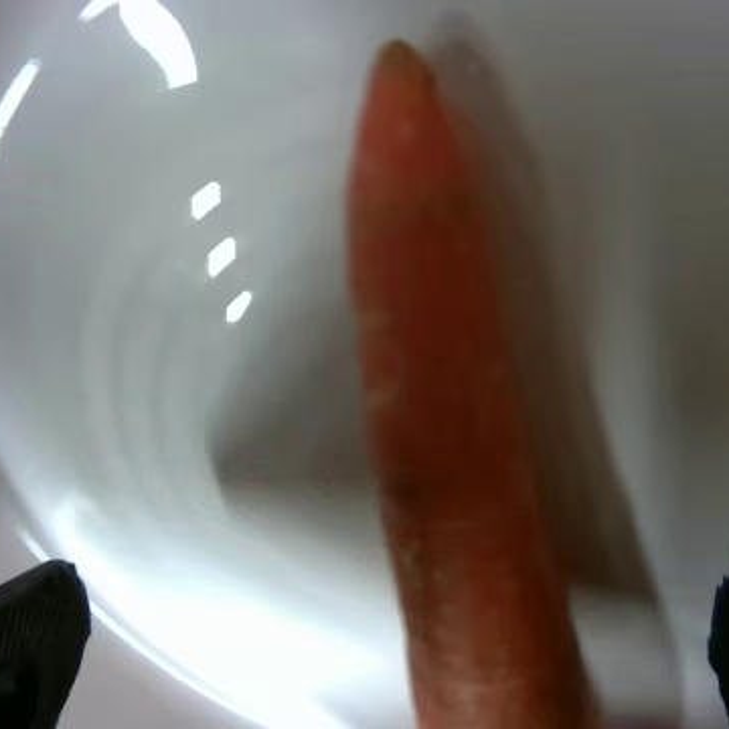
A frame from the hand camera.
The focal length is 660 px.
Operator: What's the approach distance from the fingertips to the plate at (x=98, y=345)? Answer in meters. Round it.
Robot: 0.02 meters from the fingertips.
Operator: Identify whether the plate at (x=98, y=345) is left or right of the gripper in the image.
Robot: Left, I think.
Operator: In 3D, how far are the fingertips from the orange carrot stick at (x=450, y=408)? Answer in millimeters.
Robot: The fingertips are 30 millimeters from the orange carrot stick at (x=450, y=408).
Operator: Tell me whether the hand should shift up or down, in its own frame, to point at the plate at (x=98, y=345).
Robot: In the end effector's frame, the vertical direction toward the plate at (x=98, y=345) is up.
